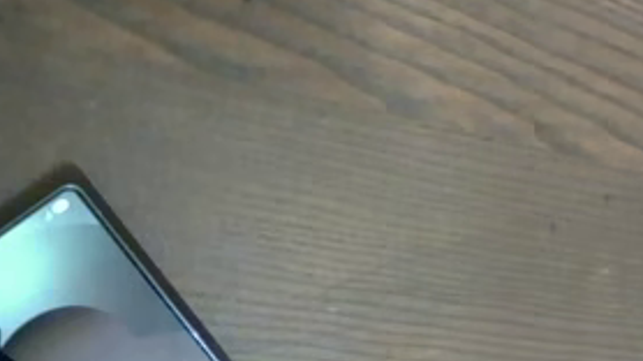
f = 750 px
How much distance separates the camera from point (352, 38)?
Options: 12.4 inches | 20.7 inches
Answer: 12.4 inches
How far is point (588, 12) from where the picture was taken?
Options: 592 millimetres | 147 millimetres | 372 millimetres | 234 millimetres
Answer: 372 millimetres
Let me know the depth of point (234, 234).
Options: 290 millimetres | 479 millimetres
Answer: 290 millimetres
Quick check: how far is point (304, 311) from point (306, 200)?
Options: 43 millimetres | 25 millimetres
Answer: 43 millimetres
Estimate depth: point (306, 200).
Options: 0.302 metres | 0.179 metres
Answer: 0.302 metres
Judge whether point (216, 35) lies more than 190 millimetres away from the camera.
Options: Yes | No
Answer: Yes
